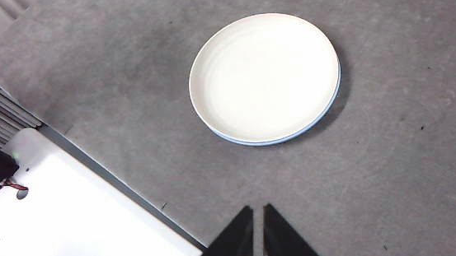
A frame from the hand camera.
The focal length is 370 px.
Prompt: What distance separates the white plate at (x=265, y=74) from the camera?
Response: 0.519 metres

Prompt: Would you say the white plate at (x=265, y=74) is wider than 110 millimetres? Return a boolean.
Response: true

